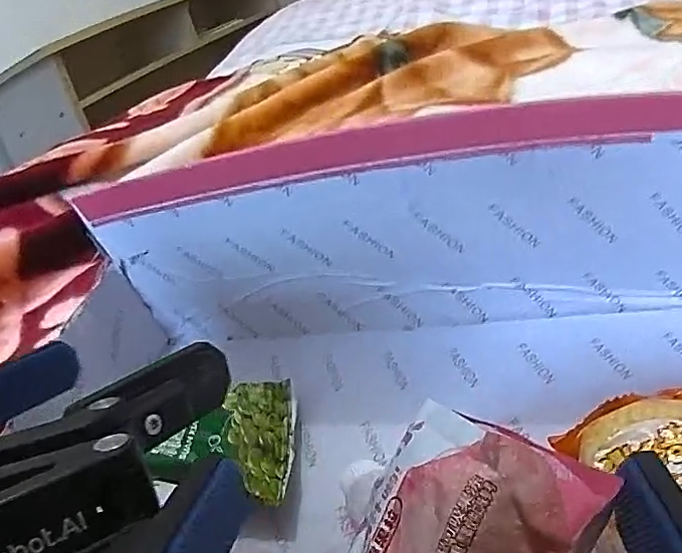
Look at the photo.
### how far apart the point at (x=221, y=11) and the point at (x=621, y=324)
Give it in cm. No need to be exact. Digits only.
202

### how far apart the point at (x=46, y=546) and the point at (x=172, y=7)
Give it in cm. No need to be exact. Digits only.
184

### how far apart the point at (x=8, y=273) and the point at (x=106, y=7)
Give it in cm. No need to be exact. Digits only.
179

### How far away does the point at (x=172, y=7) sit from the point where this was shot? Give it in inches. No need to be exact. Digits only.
66

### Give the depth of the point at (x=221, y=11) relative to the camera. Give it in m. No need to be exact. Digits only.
1.94

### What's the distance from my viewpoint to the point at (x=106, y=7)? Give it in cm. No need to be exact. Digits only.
186

